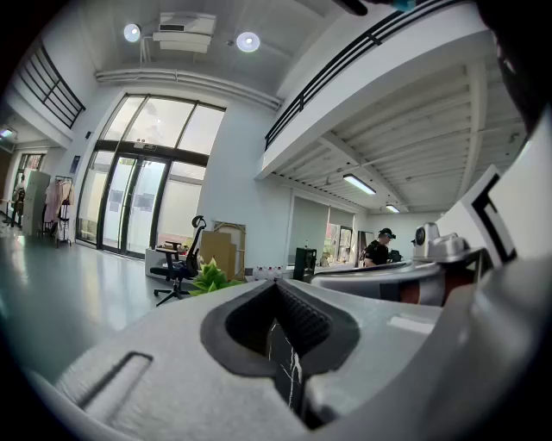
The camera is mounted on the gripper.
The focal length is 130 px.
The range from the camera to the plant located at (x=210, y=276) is 51 centimetres.
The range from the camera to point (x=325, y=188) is 376 centimetres.
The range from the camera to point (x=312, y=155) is 221 centimetres.
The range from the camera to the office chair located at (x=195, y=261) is 144 centimetres.
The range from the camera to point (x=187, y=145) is 256 centimetres.
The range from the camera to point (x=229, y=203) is 283 centimetres.
